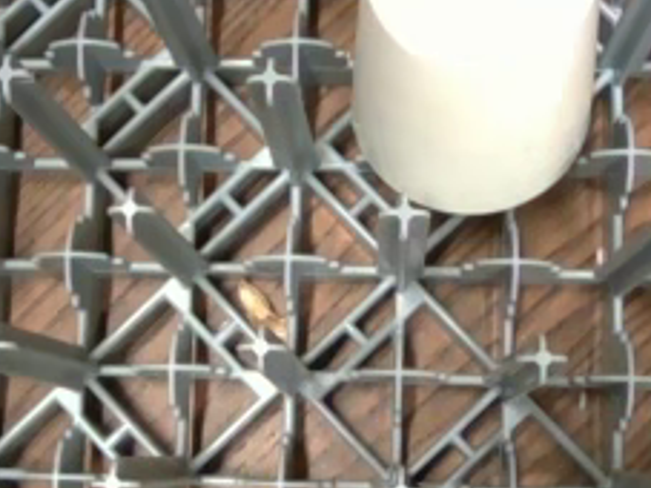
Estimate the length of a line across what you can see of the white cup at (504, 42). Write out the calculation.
Real size ≈ 6.3 cm
Opposite edges: (358, 37), (598, 46)
Size in the image = √((598 − 358)² + (46 − 37)²) = 240 px
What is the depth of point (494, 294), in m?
0.323
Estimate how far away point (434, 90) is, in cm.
23.2
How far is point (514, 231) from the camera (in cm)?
31.9
